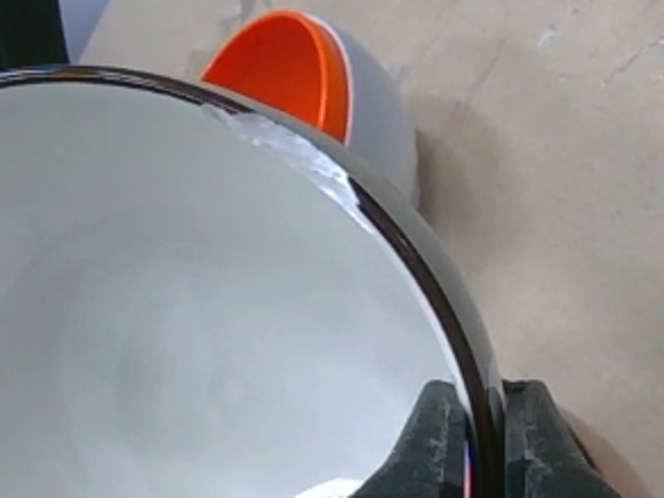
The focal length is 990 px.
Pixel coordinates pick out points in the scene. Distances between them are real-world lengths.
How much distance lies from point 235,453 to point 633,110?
0.218m

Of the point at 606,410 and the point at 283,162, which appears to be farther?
the point at 606,410

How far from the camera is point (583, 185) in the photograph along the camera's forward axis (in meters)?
0.335

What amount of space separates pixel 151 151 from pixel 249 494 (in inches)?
2.27

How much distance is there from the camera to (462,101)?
15.67 inches

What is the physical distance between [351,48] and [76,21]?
0.448 meters

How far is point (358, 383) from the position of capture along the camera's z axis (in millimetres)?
152

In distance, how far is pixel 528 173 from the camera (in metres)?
0.357

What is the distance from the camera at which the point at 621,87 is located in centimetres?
33.4

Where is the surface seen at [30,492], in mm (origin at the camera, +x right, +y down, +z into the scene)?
(-47, 39, 166)

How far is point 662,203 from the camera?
306mm

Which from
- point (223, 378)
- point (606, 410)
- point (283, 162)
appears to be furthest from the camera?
point (606, 410)

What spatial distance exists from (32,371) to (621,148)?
22.2 cm

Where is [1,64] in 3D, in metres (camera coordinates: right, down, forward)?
(-0.071, -0.040, 0.234)

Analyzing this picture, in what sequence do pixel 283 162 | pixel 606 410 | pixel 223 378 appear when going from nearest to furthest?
pixel 283 162 < pixel 223 378 < pixel 606 410

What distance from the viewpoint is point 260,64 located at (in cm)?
40.2

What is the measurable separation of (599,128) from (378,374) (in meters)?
0.214

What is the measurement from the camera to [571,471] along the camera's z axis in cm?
10.1

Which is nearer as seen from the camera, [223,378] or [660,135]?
[223,378]

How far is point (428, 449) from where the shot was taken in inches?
4.33

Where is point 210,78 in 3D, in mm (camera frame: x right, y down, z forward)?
(-47, -68, 414)
